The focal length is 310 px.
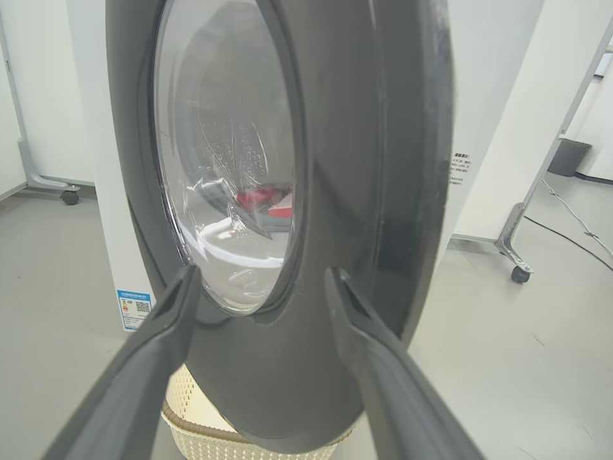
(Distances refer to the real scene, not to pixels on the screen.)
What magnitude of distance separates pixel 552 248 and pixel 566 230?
1.174 ft

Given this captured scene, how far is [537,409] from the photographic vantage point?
67.9 cm

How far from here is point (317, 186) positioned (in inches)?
4.85

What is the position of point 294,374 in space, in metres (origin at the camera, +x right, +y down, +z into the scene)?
(-0.006, 0.081, 0.171)

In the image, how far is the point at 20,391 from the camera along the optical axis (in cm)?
47.2

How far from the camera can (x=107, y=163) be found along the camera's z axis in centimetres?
44.3

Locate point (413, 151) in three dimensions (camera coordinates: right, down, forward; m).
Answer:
(0.031, -0.023, 0.097)

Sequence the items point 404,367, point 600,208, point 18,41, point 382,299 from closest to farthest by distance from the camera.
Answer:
point 404,367 → point 382,299 → point 18,41 → point 600,208

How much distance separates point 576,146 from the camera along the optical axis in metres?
2.923

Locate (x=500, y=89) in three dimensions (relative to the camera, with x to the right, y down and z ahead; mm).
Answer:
(246, -179, 431)

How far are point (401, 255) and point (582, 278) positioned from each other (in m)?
1.584

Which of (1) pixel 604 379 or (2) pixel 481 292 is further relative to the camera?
(2) pixel 481 292

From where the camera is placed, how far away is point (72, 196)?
1.112 m

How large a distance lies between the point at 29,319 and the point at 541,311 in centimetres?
140.8

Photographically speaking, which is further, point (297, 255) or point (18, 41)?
point (18, 41)

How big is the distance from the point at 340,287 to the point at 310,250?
42mm

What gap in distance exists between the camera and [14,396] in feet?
1.509

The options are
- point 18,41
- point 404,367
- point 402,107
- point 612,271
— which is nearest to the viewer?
point 404,367

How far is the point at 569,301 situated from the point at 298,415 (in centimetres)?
129.5

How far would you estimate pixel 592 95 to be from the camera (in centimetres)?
288.9

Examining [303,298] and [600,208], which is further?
[600,208]

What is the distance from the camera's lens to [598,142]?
2908mm

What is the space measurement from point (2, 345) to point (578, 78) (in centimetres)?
162.3
